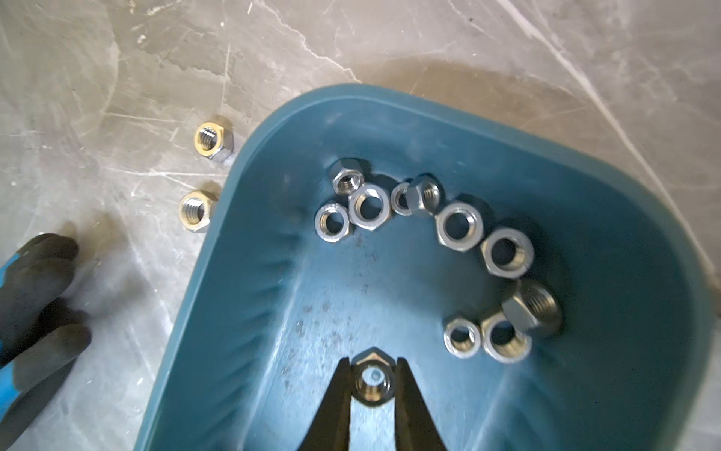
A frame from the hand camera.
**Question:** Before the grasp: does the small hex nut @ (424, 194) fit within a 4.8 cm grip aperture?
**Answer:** Yes.

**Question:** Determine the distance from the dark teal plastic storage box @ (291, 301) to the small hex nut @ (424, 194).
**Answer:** Best guess: 10.7 cm.

